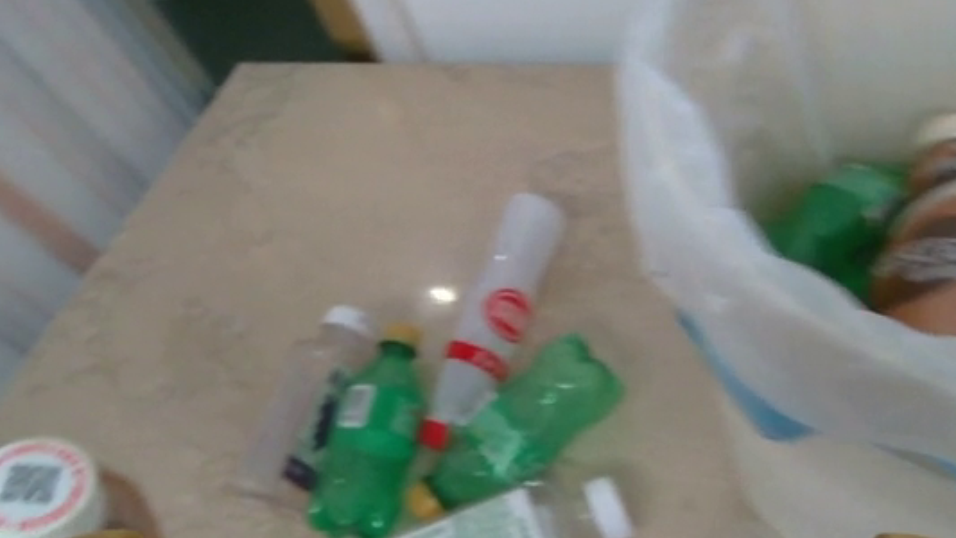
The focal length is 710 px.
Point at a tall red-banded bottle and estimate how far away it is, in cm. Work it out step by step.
Position in the image: (494, 318)
Edges: (444, 447), (541, 196)
Apparent span = √((541 − 444)² + (447 − 196)²) = 269 px
Physical span ≈ 20.3 cm
Depth = focal length × physical span / apparent span = 710 × 20.3 / 269 = 53.6 cm
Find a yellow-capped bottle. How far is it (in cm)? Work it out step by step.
Position in the image: (368, 443)
Edges: (346, 537), (400, 336)
Apparent span = √((400 − 346)² + (537 − 336)²) = 208 px
Physical span ≈ 14.7 cm
Depth = focal length × physical span / apparent span = 710 × 14.7 / 208 = 50.2 cm
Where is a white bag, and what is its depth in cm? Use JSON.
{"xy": [736, 298], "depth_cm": 18.1}
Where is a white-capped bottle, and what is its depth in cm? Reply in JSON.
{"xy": [27, 497], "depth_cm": 17.8}
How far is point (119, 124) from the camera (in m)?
0.82
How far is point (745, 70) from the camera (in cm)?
30.2
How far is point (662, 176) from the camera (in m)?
0.20
